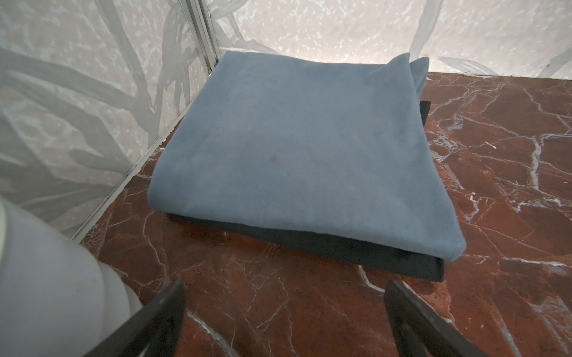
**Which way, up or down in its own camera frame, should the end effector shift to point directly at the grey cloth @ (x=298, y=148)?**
up

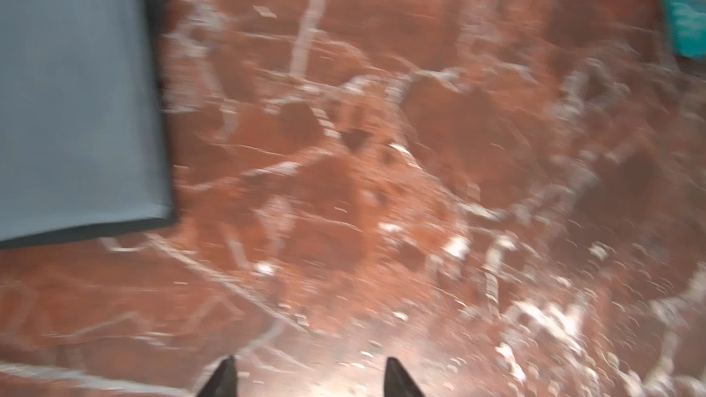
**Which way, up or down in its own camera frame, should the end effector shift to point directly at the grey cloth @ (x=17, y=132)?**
up

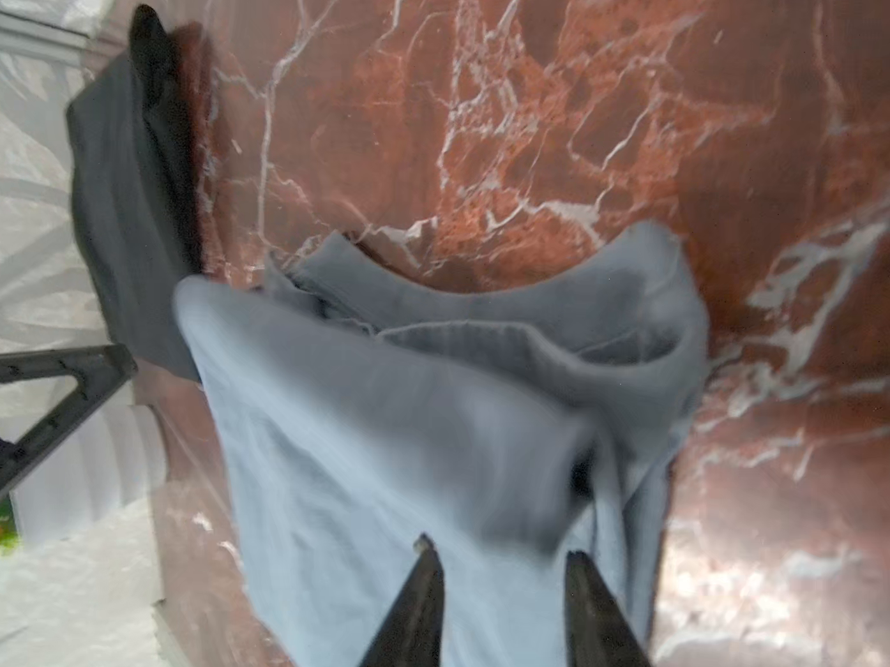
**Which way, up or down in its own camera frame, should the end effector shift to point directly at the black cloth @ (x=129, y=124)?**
up

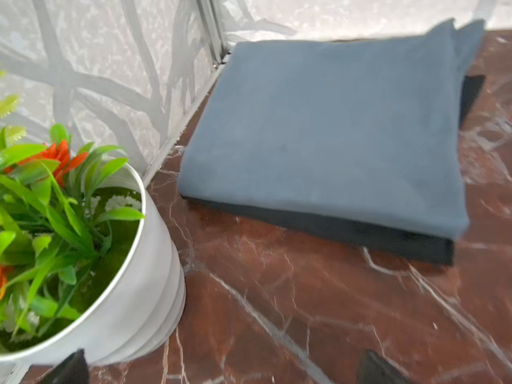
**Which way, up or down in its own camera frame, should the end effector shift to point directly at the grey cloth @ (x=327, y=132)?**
up

